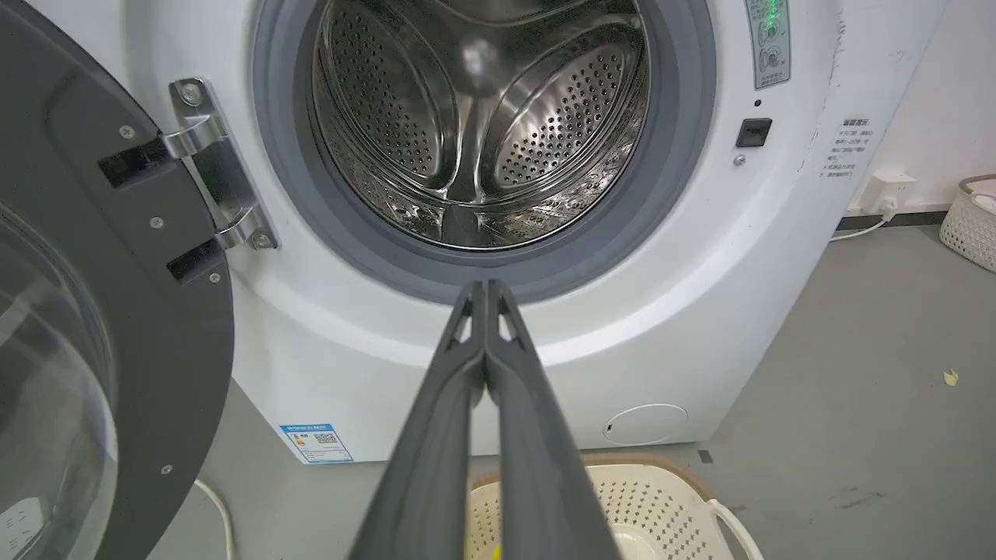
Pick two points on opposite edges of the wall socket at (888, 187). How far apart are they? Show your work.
Actual size ≈ 10.6 cm
Opposite edges: (876, 213), (896, 172)
Apparent size = √((896 − 876)² + (213 − 172)²) = 46 px
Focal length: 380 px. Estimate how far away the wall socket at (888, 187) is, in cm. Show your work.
Distance from the camera = focal length × actual size / apparent size = 380 × 10.6 / 46 = 87.6 cm
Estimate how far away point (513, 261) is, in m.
0.423
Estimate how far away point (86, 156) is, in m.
0.205
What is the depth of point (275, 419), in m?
0.481
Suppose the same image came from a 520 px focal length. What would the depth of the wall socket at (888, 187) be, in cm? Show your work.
Distance from the camera = focal length × actual size / apparent size = 520 × 10.6 / 46 = 119.8 cm
